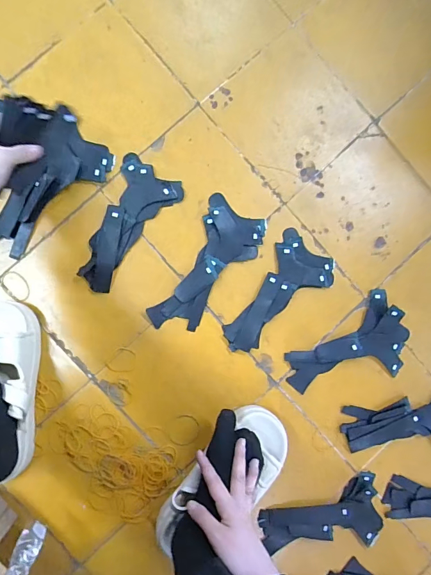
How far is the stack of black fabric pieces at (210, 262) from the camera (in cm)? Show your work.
Edge pixels: (227, 201), (155, 328)
True span ≈ 22.3 cm
Apparent span = √((227 − 155)² + (328 − 201)²) = 146 px
Focal length ≈ 370 px
Distance from the camera = focal length × true span / apparent span = 370 × 22.3 / 146 = 56.5 cm
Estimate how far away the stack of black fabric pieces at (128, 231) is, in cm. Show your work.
Edge pixels: (151, 165), (82, 278)
True span ≈ 19.8 cm
Apparent span = √((151 − 82)² + (278 − 165)²) = 132 px
Distance from the camera = focal length × true span / apparent span = 370 × 19.8 / 132 = 55.5 cm
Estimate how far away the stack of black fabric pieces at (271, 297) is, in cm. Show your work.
Edge pixels: (302, 237), (231, 350)
True span ≈ 20.7 cm
Apparent span = √((302 − 231)² + (350 − 237)²) = 133 px
Distance from the camera = focal length × true span / apparent span = 370 × 20.7 / 133 = 57.6 cm
